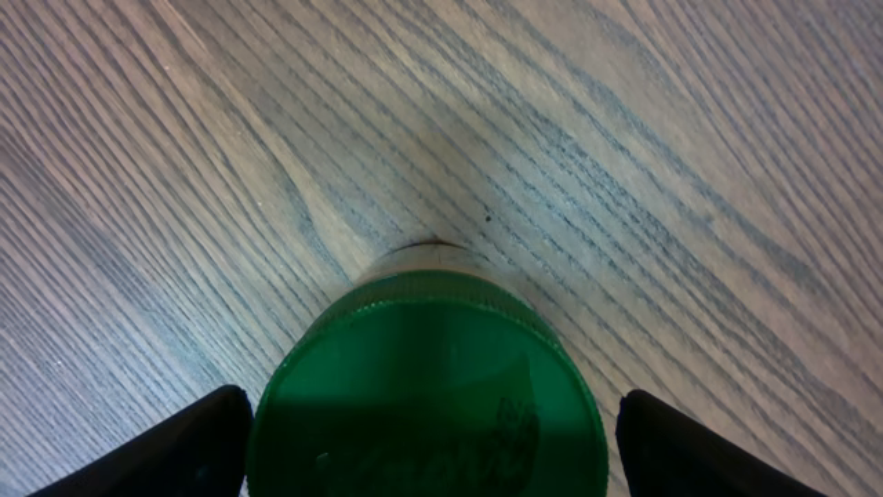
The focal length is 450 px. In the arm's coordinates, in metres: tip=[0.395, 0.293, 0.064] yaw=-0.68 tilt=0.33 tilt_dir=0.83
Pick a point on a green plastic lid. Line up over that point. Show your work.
Green plastic lid: pixel (428, 401)
Going straight down, the gripper lands at: (436, 411)
Error right in the picture ≈ -0.002 m
Error up in the picture ≈ 0.009 m
Picture right, in the arm's axes = (cos(yaw), sin(yaw)) = (cos(-0.68), sin(-0.68)) = (0.778, -0.629)
Picture up, in the arm's axes = (-sin(yaw), cos(yaw)) = (0.629, 0.778)
Move = error right × picture right + error up × picture up = -0.002 × (0.778, -0.629) + 0.009 × (0.629, 0.778) = (0.004, 0.008) m
Goal = tip + move = (0.395, 0.293) + (0.004, 0.008) = (0.399, 0.301) m
Distance to move = √(0.004² + 0.008²) = 0.009 m
Lined up to begin with (within 0.02 m)? 0.009 < 0.02, so yes
